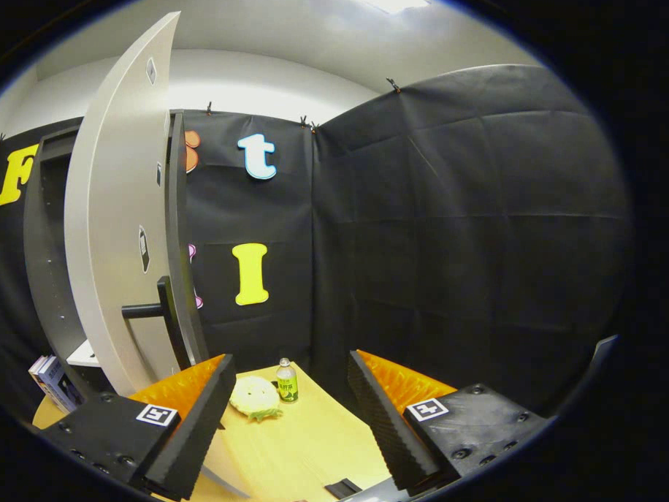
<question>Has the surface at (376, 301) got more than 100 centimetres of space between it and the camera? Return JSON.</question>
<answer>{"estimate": false}</answer>
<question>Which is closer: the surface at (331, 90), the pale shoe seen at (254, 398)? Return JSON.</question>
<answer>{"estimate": "pale shoe seen at (254, 398)"}</answer>
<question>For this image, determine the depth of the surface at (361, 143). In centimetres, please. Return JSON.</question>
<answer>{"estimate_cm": 85.3}</answer>
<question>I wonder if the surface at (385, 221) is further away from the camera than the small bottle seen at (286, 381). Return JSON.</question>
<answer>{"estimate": true}</answer>
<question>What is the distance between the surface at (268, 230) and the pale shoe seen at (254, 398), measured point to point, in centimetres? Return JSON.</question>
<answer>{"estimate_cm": 71.6}</answer>
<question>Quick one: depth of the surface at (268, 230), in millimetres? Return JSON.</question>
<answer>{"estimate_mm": 946}</answer>
